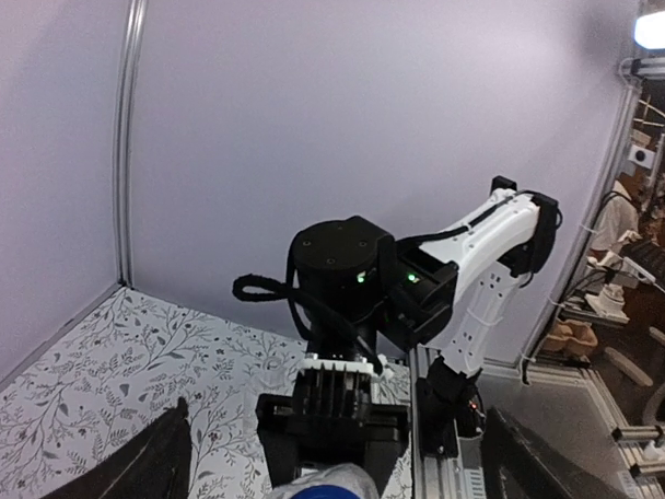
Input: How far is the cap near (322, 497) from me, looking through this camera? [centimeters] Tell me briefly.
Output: The z-distance from the camera to the cap near (322, 497) is 10.3 cm.
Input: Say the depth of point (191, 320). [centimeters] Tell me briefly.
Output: Point (191, 320) is at a depth of 76.9 cm.
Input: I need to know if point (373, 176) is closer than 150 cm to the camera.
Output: Yes
